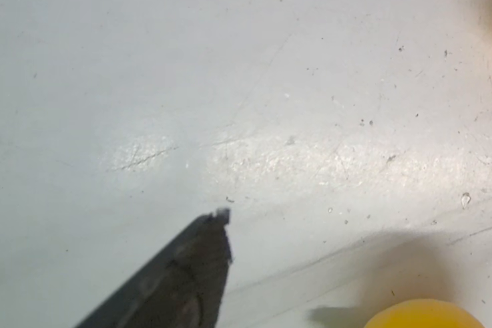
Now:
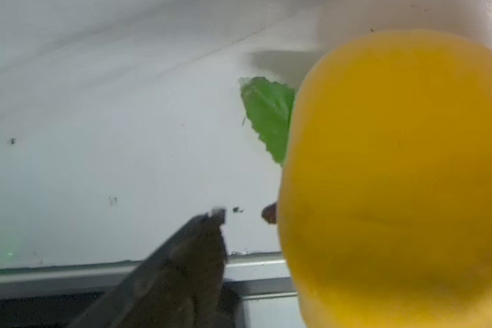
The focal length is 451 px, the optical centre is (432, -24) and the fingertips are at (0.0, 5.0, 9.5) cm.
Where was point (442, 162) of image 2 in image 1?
out of view
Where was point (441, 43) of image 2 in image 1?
[441, 310]
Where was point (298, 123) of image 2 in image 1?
out of view
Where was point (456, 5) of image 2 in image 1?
[444, 274]
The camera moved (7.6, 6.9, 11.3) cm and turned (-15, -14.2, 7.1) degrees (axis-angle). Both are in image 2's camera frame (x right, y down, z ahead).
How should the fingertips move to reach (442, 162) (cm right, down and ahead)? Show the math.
Same point in image 1: out of view, so can't triangulate
Depth by eye: about 9.5 cm
Right of the camera: about 0.2 cm
Down from the camera: about 3.7 cm
From the fingertips = (right, down, depth) - fingertips = (0.2, 3.7, 9.5) - (0.0, 5.0, 9.5) = (0.2, -1.3, 0.0) cm
Between the fingers? maybe
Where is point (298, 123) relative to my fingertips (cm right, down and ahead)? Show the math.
Same point in image 1: out of view, so can't triangulate
Depth by eye: about 10.7 cm
Right of the camera: about -3.2 cm
Down from the camera: about 3.3 cm
From the fingertips = (right, down, depth) - fingertips = (-3.2, 3.3, 10.7) - (0.0, 5.0, 9.5) = (-3.2, -1.7, 1.2) cm
Between the fingers? no
